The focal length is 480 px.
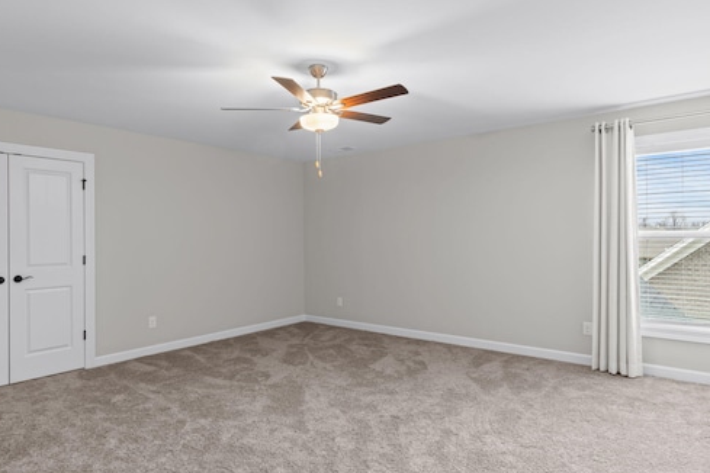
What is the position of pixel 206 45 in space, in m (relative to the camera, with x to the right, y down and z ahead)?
(-0.90, -1.16, 2.86)

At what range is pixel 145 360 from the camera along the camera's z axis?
5.06 meters

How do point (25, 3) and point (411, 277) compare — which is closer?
point (25, 3)

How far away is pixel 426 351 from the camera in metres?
5.34

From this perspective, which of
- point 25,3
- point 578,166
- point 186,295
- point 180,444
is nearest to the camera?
point 25,3

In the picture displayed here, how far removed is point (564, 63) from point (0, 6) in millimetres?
3340

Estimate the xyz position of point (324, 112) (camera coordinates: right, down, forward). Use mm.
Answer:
(-212, -863, 3301)

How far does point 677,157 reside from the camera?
4378 millimetres

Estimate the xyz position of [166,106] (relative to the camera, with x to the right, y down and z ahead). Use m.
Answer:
(-1.66, -1.14, 4.17)

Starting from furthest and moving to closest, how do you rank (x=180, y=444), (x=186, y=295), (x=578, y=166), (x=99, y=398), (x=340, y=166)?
1. (x=340, y=166)
2. (x=186, y=295)
3. (x=578, y=166)
4. (x=99, y=398)
5. (x=180, y=444)

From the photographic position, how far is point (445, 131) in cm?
530

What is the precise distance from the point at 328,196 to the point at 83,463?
184 inches

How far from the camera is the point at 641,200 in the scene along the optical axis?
15.1 feet

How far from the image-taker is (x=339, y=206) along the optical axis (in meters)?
6.77

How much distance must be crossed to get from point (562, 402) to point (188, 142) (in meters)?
4.71

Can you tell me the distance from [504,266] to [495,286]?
0.83 ft

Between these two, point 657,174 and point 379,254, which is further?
point 379,254

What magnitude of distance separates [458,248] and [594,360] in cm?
183

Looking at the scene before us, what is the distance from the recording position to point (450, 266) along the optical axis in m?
5.73

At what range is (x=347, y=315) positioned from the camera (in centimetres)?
672

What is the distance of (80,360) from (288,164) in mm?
3615

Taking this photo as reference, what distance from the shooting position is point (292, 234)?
703 centimetres
